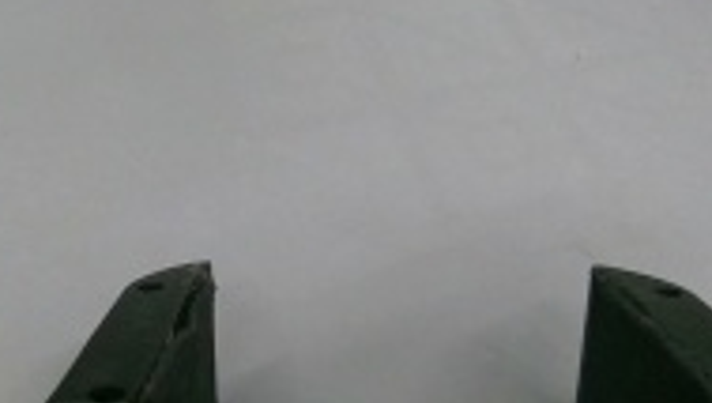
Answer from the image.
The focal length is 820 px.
Of the spot at (453,9) and the spot at (5,156), the shallower in depth is the spot at (5,156).
The spot at (453,254) appears at a camera distance of 124 millimetres.
The 3D distance between the spot at (453,254) and the spot at (307,280) comes to 23 millimetres.
